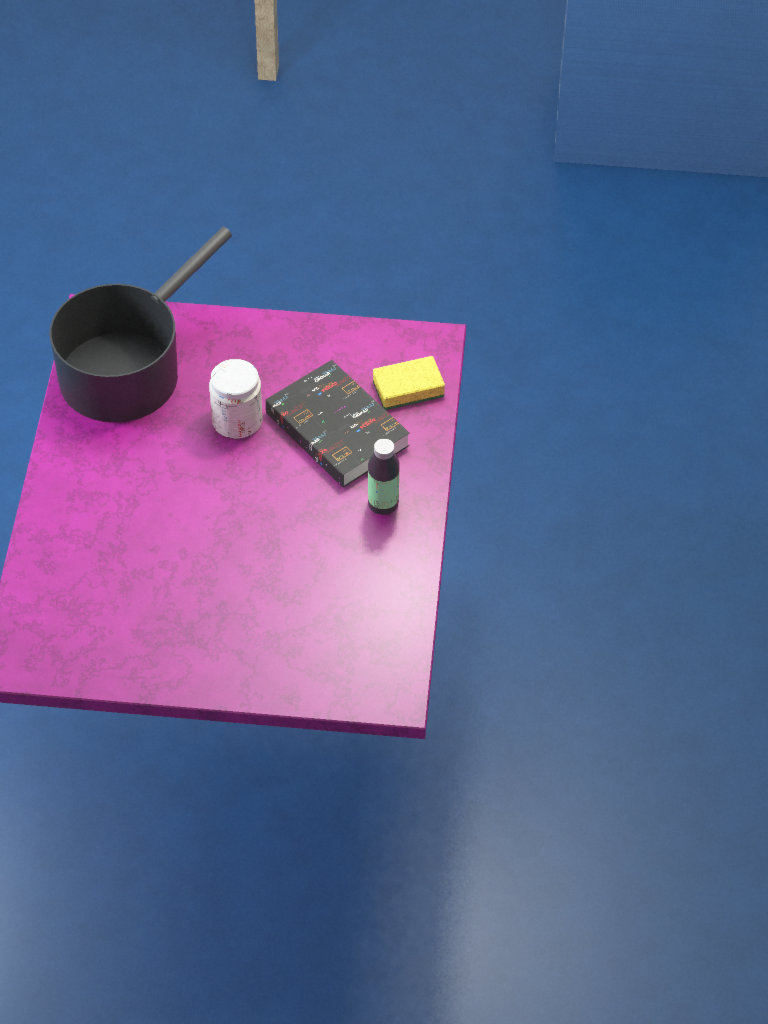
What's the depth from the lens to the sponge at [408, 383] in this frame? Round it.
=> 3.8 meters.
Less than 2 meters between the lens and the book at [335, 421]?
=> Nope.
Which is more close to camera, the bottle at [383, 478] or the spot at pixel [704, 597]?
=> The bottle at [383, 478].
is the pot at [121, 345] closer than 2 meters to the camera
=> Nope.
